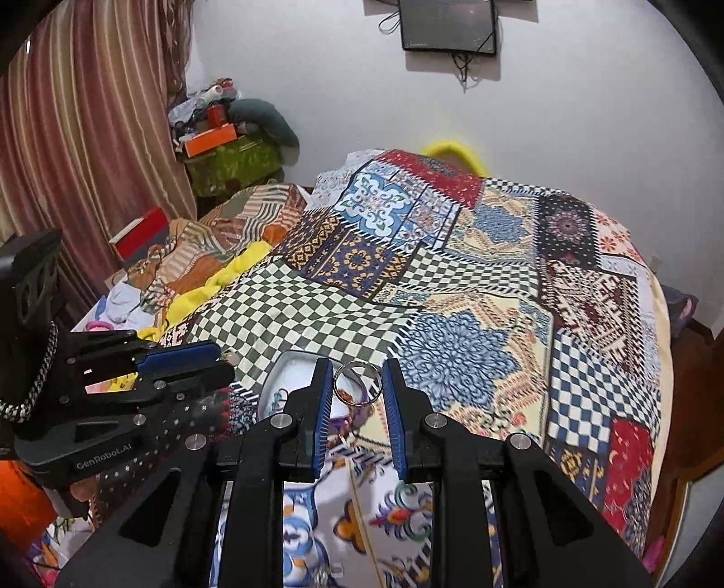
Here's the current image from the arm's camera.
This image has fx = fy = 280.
The 3D distance between the surface at (398, 78) and the surface at (289, 316) comes to 49 inches.
Weighing the surface at (314, 122) against the surface at (307, 66) for camera distance, the nearer is the surface at (307, 66).
The surface at (231, 152) has a depth from the camera of 49 inches.
For the surface at (398, 78) versus the surface at (331, 294), closer to the camera is the surface at (331, 294).
The 3D distance between the surface at (331, 294) and the surface at (314, 122) comes to 54 inches.
